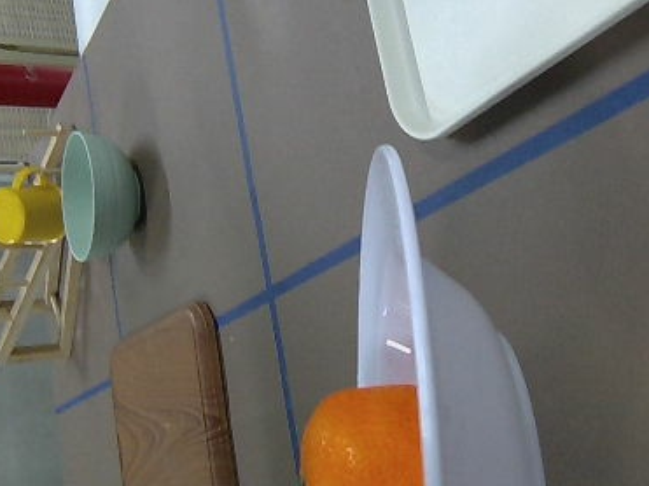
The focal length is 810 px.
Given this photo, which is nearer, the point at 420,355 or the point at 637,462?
the point at 420,355

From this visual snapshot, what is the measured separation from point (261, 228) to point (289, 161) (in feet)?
0.222

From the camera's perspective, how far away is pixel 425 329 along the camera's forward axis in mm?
167

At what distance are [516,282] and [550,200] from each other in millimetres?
44

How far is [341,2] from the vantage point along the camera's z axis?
1.622 feet

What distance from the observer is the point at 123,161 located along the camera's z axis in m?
0.837

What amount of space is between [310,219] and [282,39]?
129 millimetres

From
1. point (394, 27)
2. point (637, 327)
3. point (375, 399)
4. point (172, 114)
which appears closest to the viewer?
point (375, 399)

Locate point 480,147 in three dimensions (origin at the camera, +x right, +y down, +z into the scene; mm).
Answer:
(76, -46, 390)

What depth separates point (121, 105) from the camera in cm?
90.0

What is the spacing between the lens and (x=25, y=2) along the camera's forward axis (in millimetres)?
1956

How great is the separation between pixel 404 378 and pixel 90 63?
833 mm

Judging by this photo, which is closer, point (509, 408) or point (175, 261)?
point (509, 408)

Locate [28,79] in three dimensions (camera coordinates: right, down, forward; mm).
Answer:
(-455, -253, 1279)

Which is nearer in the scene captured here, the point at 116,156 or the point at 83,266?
the point at 116,156

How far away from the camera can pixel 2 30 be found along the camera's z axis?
1.898 metres

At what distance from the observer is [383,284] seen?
0.962ft

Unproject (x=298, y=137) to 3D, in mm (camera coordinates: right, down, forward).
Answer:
(-18, -72, 552)

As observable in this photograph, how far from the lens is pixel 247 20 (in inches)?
24.05

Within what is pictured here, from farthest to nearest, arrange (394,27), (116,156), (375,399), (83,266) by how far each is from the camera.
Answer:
1. (83,266)
2. (116,156)
3. (394,27)
4. (375,399)

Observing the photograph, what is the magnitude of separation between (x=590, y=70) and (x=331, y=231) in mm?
227

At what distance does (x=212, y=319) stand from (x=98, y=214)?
18.8 cm

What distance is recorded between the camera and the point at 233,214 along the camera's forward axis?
2.138 ft
